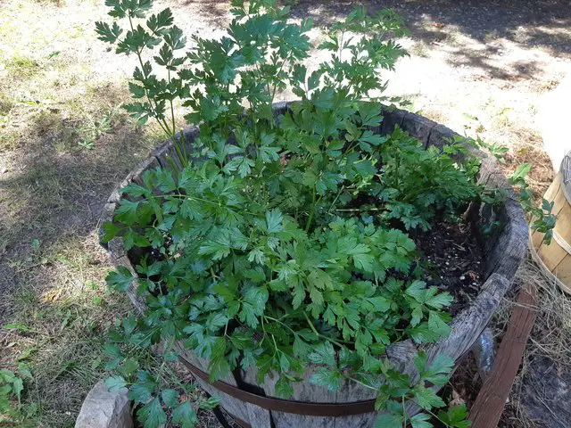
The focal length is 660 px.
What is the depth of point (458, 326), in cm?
86.1
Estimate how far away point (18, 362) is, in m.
1.336
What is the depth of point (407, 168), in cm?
103.9
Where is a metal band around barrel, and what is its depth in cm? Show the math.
Pixel: (286, 402)
Edge pixels: (181, 361), (372, 411)
Apparent size = √((372 − 181)² + (411 − 361)²) = 197 px
Real size ≈ 27.0 cm
Distance = focal length × real size / apparent size = 660 × 27.0 / 197 = 90.5 cm
